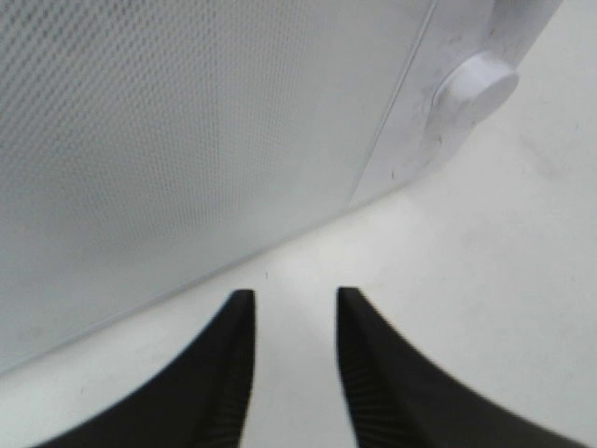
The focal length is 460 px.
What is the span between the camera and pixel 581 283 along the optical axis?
0.32 metres

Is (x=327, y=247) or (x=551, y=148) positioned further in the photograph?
(x=551, y=148)

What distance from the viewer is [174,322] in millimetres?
261

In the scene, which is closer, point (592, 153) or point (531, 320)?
point (531, 320)

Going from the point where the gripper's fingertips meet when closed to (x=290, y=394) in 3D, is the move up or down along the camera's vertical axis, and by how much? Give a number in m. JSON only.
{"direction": "down", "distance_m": 0.067}

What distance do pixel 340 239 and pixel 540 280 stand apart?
0.14 m

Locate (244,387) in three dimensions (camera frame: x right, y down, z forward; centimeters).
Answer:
(-1.2, 4.1, 10.4)

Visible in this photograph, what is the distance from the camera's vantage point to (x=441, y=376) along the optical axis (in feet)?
0.26

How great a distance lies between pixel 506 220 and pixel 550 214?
0.123 feet

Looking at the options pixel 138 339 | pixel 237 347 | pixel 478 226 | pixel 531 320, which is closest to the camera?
pixel 237 347

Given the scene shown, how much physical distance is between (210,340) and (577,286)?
31.0 cm

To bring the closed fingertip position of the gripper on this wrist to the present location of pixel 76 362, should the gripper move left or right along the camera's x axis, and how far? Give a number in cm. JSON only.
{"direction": "left", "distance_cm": 11.6}

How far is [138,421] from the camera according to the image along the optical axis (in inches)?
2.54

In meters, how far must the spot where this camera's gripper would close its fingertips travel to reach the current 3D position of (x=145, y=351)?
0.16

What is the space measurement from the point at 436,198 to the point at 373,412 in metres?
0.28

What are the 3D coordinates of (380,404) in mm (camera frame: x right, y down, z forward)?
(14, 33, 75)

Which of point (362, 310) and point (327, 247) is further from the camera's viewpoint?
point (327, 247)

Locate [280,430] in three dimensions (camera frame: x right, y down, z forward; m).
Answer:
(-0.008, 0.111, 0.227)

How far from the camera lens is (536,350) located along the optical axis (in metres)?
0.29

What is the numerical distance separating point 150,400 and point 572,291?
1.057 ft

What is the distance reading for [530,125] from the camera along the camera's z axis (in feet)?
1.29

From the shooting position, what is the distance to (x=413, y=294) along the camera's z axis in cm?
29.7

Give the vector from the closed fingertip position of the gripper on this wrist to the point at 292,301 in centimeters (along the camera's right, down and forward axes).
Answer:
(-0.3, 2.7, 15.5)

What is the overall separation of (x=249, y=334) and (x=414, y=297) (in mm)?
209

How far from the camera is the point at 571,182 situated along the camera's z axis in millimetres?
366

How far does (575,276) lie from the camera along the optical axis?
32.2 cm

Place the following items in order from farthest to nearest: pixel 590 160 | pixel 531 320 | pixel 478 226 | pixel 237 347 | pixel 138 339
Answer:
pixel 590 160 > pixel 478 226 > pixel 531 320 > pixel 138 339 > pixel 237 347
